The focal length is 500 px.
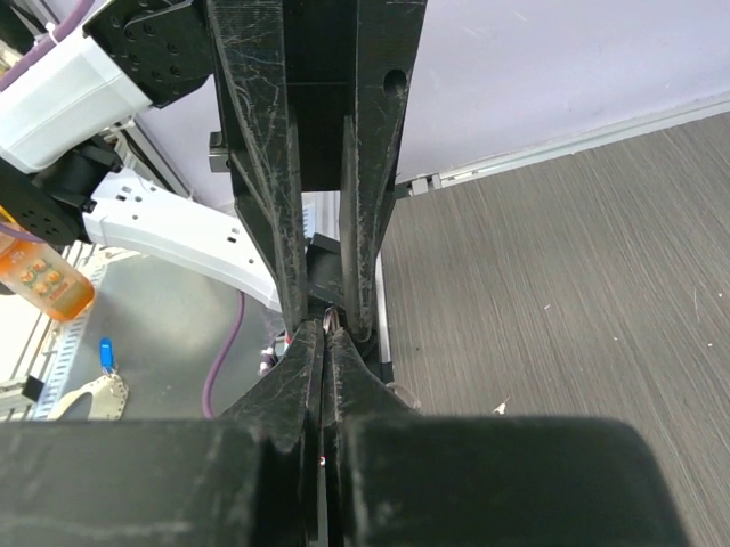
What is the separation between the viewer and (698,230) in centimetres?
52.3

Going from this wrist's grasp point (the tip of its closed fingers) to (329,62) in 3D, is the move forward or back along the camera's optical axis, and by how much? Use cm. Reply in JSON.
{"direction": "forward", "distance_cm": 1.8}

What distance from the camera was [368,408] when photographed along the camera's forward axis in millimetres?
85

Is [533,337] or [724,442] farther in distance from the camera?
[533,337]

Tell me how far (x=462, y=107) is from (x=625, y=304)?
344 millimetres

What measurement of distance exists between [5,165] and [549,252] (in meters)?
0.525

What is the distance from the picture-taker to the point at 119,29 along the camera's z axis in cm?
25.1

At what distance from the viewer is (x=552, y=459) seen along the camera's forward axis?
1.33 inches

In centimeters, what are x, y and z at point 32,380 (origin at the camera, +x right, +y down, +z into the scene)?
(-46.1, 14.8, 64.8)

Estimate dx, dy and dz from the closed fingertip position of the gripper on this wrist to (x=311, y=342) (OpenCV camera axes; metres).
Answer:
(-0.001, -0.002, -0.022)

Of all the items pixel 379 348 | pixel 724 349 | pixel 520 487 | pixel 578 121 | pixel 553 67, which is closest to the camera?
pixel 520 487

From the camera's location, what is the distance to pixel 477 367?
0.499 meters

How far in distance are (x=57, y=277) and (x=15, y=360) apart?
0.163 metres

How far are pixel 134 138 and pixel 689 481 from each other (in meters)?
0.718

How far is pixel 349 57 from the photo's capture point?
16.6 cm

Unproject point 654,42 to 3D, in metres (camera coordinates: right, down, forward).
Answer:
(0.358, -0.287, 0.633)

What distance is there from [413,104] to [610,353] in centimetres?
40.4

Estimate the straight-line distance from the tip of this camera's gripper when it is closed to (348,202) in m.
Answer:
0.045

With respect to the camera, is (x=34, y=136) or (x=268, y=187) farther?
(x=34, y=136)

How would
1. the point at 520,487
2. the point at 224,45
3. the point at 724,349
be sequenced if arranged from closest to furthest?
the point at 520,487 < the point at 224,45 < the point at 724,349

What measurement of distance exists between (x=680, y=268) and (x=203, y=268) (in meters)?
0.461

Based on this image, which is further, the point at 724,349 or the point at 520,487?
the point at 724,349

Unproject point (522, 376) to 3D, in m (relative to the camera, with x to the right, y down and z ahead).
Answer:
(0.150, 0.099, 0.479)

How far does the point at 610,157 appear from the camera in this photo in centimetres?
61.8

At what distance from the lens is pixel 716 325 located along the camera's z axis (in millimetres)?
458

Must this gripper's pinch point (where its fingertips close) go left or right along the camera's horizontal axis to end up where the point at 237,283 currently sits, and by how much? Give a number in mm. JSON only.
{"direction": "left", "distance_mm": 105}

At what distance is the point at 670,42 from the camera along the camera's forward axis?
0.635 metres
